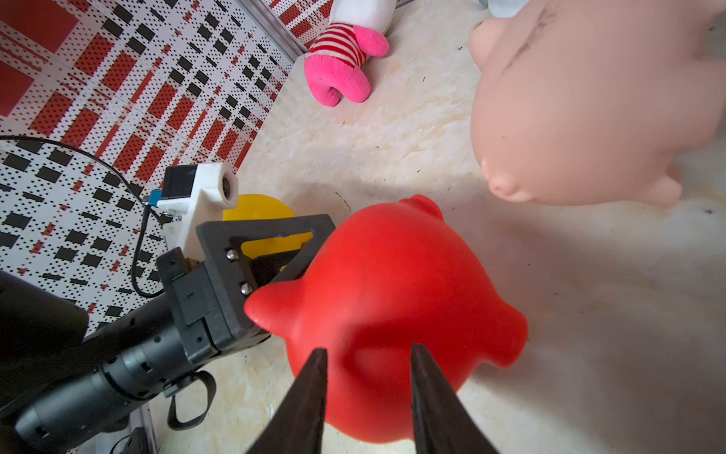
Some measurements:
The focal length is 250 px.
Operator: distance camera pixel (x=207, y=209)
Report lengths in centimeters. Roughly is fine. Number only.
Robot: 20
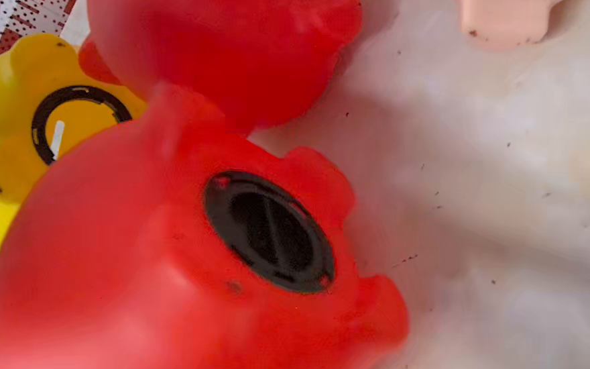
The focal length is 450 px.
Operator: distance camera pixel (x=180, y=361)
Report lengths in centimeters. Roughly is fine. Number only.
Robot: 11
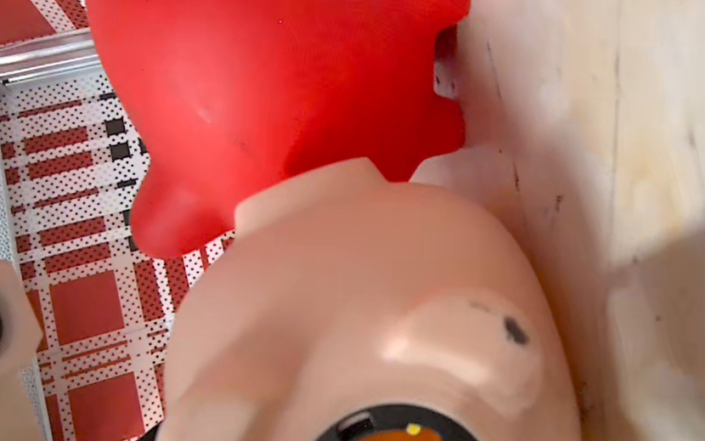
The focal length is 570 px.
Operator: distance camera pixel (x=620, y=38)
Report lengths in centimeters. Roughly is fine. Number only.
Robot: 9
